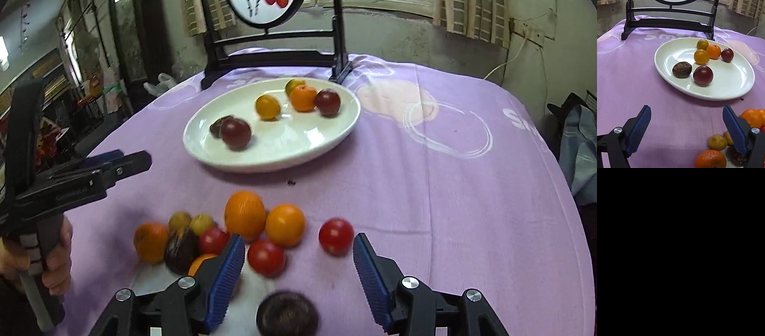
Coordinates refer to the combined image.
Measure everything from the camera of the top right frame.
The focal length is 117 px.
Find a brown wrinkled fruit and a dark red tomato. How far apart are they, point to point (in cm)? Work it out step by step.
Brown wrinkled fruit: at (682, 70), depth ~ 24.4 cm
Dark red tomato: at (703, 75), depth ~ 22.6 cm
Difference across the image ~ 4.3 cm
Depth difference = 24.4 - 22.6 = 1.8 cm
Straight-line distance = sqrt(difference across the image**2 + depth difference**2) = sqrt(4.3**2 + 1.8**2) = 4.7 cm
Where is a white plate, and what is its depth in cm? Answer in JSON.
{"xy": [726, 89], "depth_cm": 24.9}
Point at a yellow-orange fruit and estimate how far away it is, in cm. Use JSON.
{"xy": [701, 56], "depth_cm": 28.6}
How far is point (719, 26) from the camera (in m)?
1.029
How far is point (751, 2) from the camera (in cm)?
69.0
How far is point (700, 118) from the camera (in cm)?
19.4
